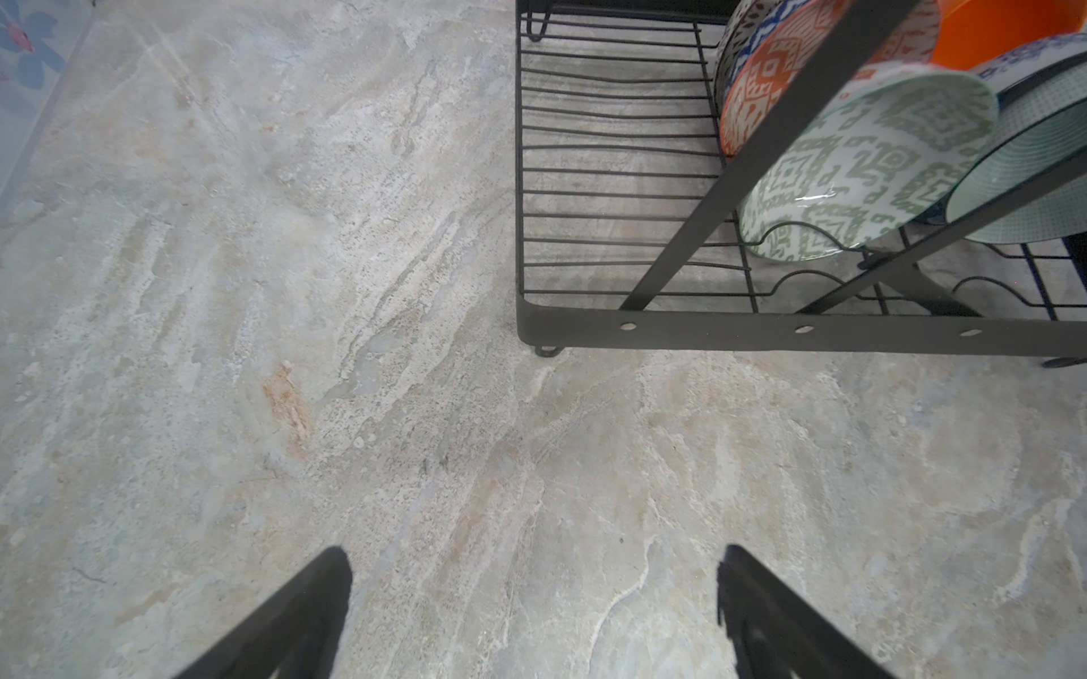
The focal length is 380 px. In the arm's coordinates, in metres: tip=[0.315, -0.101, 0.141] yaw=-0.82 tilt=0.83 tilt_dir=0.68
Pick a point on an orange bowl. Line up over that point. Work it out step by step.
Orange bowl: pixel (983, 26)
Spot straight below the gripper: (518, 527)
Error right in the image ≈ 0.322 m
Error up in the image ≈ 0.303 m
Image right, in the arm's axes = (cos(yaw), sin(yaw)) = (cos(-0.82), sin(-0.82)) = (0.682, -0.731)
Image up, in the arm's axes = (-sin(yaw), cos(yaw)) = (0.731, 0.682)
Move = error right × image right + error up × image up = 0.322 × (0.682, -0.731) + 0.303 × (0.731, 0.682) = (0.441, -0.029) m
Goal = tip + move = (0.315, -0.101) + (0.441, -0.029) = (0.756, -0.130) m
Distance to move = √(0.441² + (-0.029)²) = 0.442 m
Lined up already (within 0.02 m)? 0.442 ≥ 0.02, so no
